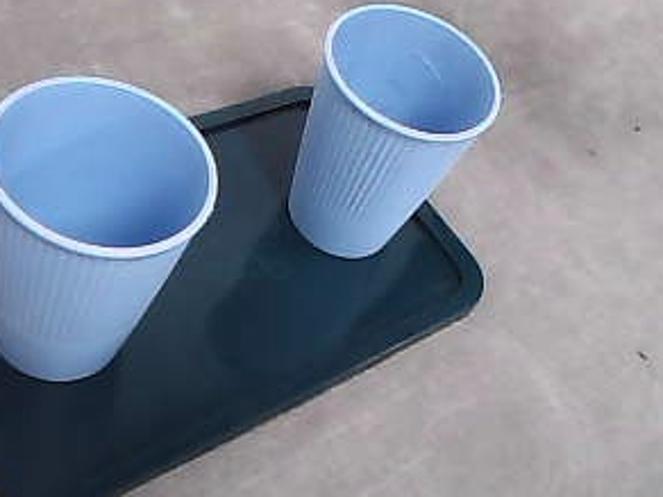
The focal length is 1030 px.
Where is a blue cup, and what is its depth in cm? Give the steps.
Location: (98, 178)
Opposite edges: (95, 79), (105, 364)
Size in pixels = sqrt((105 - 95)**2 + (364 - 79)**2) = 285 px
Actual size ~ 11.7 cm
Depth = focal length * actual size / size in pixels = 1030 * 11.7 / 285 = 42.3 cm
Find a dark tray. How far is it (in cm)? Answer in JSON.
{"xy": [259, 321], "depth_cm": 48.4}
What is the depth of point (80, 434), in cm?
41.7
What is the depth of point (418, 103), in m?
0.509
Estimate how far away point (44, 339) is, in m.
0.397
